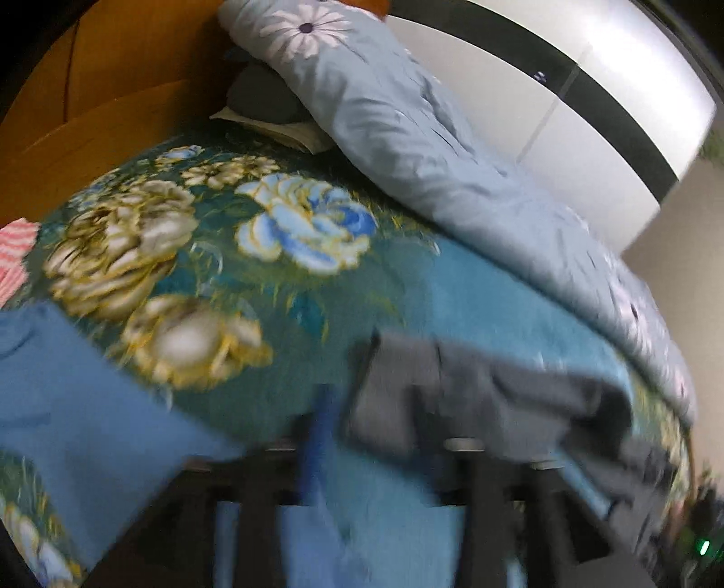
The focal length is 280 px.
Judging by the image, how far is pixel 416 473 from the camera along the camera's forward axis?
187 mm

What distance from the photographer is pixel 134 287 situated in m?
0.19

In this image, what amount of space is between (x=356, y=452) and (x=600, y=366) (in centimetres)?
48.8

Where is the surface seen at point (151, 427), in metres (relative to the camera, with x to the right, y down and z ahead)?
(-0.144, 0.074, 0.135)

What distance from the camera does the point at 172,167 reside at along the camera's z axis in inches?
11.52

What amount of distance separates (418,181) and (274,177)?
0.21 m

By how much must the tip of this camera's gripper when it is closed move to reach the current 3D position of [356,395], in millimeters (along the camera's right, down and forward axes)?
(-7, 26, 81)

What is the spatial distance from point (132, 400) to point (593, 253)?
896mm

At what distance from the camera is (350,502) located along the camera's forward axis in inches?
6.31

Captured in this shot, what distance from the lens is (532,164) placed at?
1208 millimetres

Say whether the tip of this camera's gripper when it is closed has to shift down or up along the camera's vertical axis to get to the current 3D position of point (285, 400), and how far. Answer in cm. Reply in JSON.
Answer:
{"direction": "down", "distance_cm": 2.6}

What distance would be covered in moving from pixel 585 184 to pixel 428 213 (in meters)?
1.58

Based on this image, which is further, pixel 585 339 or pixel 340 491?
pixel 585 339

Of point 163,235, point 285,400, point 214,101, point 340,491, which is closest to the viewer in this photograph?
point 340,491

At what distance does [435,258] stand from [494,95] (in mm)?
1407

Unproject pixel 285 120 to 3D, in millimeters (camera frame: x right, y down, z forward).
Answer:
(-138, -339, 374)

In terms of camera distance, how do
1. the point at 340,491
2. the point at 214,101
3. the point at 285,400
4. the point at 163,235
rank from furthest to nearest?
1. the point at 214,101
2. the point at 163,235
3. the point at 285,400
4. the point at 340,491

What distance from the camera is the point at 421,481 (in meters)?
0.18

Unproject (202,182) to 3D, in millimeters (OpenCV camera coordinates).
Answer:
(-221, -184, 295)

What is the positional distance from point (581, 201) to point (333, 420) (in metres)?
1.88

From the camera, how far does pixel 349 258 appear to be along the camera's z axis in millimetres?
307

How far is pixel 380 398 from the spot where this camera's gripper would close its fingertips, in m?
0.09

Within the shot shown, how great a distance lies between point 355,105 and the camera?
0.30 metres

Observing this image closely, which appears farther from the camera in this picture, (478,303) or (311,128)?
(311,128)

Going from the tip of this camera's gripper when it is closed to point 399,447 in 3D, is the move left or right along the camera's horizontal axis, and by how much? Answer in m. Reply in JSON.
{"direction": "right", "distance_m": 0.025}

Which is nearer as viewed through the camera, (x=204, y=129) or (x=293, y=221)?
(x=293, y=221)

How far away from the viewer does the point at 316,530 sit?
0.14 meters
